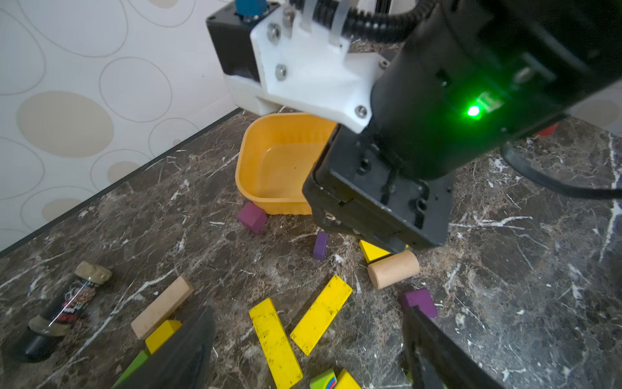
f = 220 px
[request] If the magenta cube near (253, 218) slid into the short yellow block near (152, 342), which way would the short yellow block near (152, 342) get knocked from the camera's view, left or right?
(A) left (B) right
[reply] A
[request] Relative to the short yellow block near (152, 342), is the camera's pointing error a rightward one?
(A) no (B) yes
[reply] B
